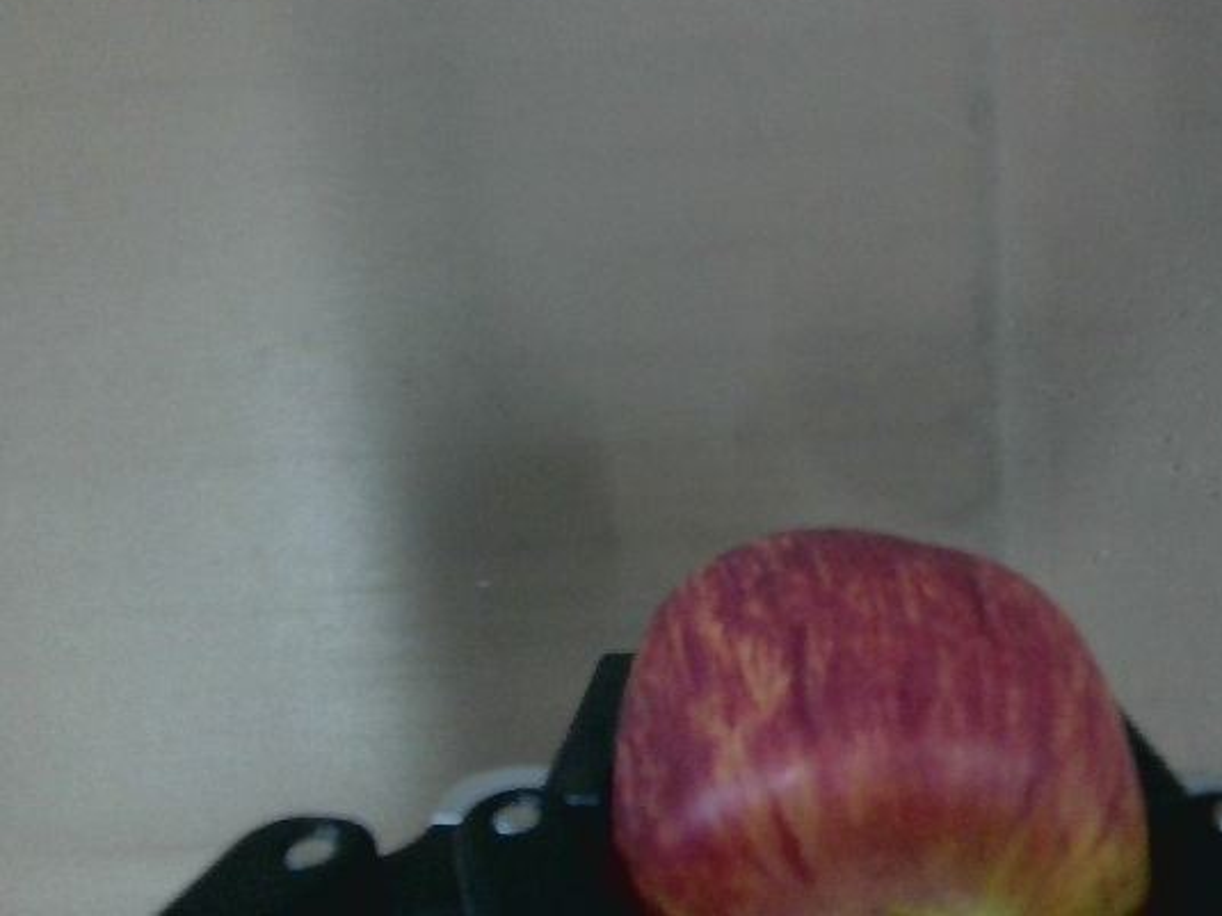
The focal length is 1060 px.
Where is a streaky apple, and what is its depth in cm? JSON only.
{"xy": [871, 722], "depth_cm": 10.3}
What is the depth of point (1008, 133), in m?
0.182
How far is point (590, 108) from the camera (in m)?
0.182
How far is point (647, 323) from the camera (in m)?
0.187
